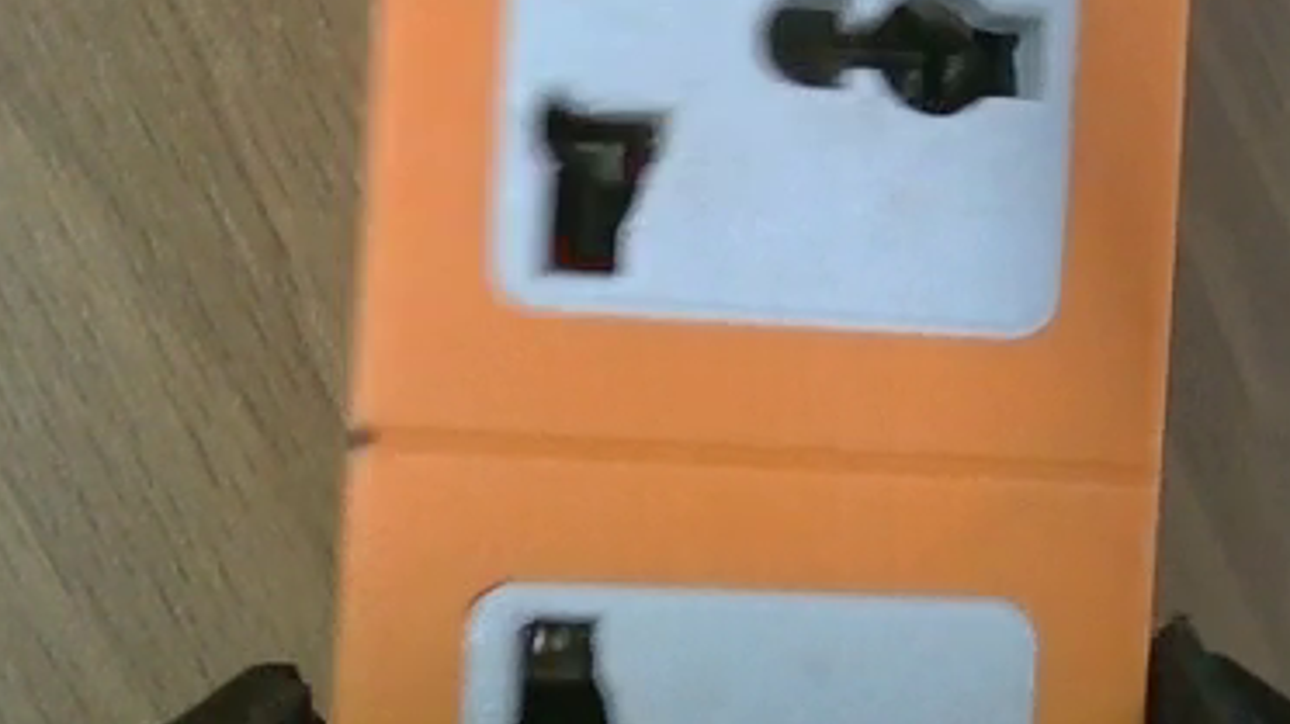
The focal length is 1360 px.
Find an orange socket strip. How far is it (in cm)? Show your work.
Location: (764, 334)
Endpoints: (361, 239), (1171, 286)
Span in the image = sqrt((1171 - 361)^2 + (286 - 239)^2) = 811 px
Physical span ≈ 5.1 cm
Distance from the camera = focal length * physical span / span in the image = 1360 * 5.1 / 811 = 8.6 cm
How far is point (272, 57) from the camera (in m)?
0.105
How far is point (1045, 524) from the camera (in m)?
0.086
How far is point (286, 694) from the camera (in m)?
0.086
